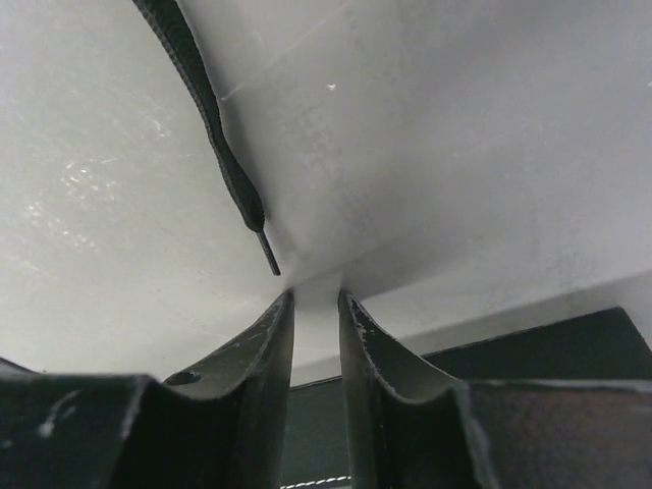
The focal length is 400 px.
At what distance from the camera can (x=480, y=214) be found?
0.393 ft

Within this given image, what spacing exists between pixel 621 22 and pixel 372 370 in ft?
0.291

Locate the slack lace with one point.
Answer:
(209,123)

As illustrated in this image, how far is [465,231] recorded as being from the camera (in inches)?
4.92

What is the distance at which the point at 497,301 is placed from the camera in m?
0.150

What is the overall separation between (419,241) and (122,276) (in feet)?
0.337

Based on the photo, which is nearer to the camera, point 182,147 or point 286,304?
point 182,147

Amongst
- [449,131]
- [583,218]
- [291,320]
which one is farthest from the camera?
[291,320]

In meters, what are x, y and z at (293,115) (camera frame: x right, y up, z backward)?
(-0.008, 0.032, -0.097)

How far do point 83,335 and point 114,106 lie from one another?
114mm

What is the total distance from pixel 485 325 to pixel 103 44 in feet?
0.512

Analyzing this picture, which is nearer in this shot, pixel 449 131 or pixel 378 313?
pixel 449 131

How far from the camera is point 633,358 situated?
14.1 centimetres

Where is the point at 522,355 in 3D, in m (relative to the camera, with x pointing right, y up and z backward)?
(0.079, -0.043, -0.159)

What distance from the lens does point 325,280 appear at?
141 millimetres

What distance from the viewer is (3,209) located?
11.8 centimetres

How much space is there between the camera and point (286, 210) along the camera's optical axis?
0.119m

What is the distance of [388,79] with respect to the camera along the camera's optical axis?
9.1 centimetres
